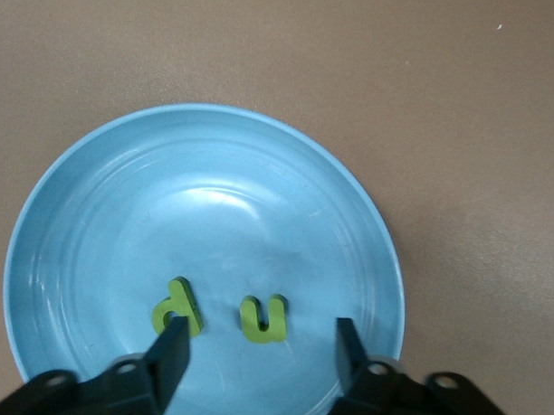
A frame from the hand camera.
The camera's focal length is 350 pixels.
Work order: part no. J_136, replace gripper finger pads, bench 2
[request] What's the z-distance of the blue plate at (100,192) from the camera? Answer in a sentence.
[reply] The range from the camera to the blue plate at (100,192) is 7.3 inches.
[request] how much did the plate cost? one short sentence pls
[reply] I can't tell the plate's price from a photo.
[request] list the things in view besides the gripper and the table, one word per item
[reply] plate, letters
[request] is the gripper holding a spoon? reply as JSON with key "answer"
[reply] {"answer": "no"}
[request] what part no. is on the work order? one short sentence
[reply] The part number on the work order is J_136.
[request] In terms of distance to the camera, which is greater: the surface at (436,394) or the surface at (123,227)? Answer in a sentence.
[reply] Comparing the surface at (123,227) and the surface at (436,394), the more distant object is the surface at (123,227).
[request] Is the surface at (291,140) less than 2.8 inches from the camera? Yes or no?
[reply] No.
